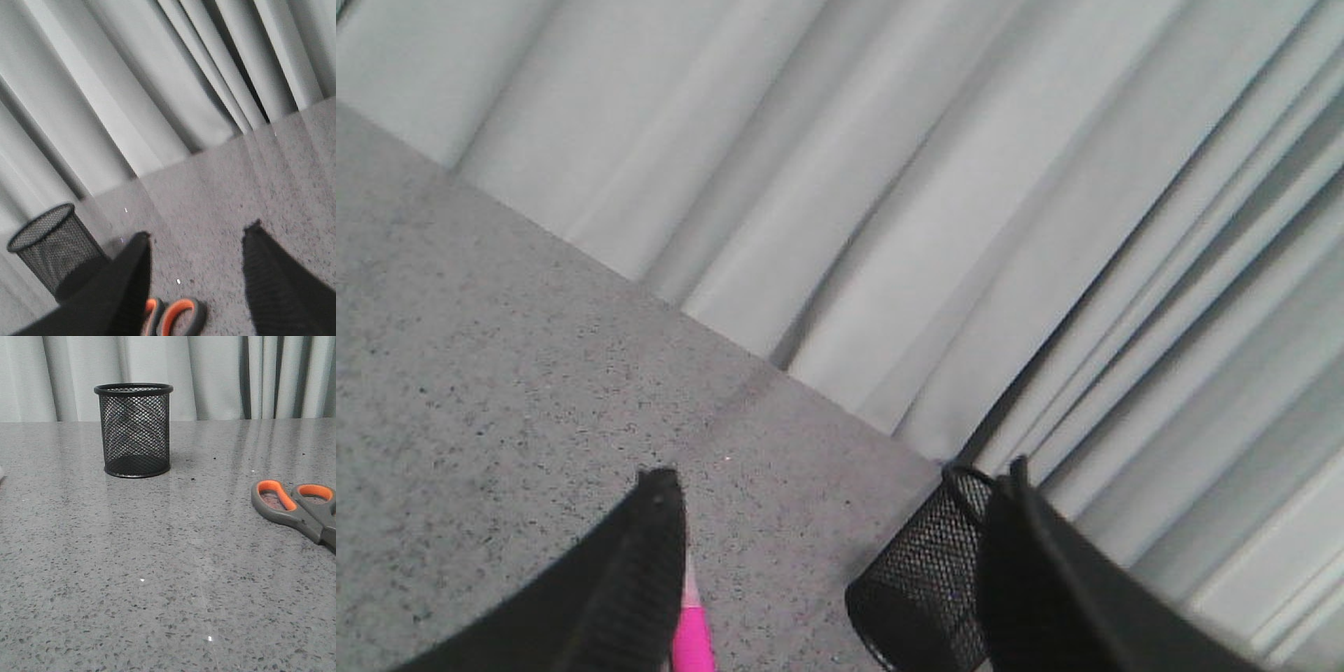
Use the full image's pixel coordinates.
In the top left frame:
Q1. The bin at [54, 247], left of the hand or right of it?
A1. Left

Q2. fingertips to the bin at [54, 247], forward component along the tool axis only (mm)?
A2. Around 255 mm

